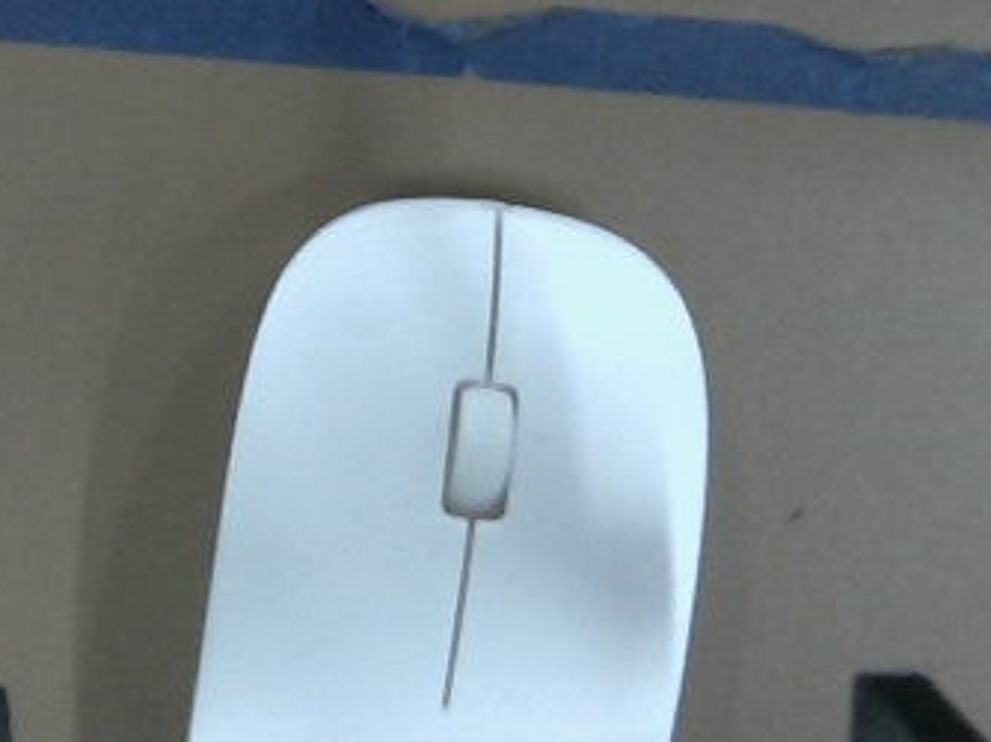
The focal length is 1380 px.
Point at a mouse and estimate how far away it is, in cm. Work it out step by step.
Position in the image: (464, 523)
Edge pixels: (217, 546), (690, 613)
Span in pixels = √((690 - 217)² + (613 - 546)²) = 478 px
True span ≈ 5.8 cm
Distance = focal length · true span / span in pixels = 1380 · 5.8 / 478 = 16.7 cm
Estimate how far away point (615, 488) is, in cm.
16.5
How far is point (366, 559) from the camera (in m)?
0.164
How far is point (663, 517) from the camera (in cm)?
16.5
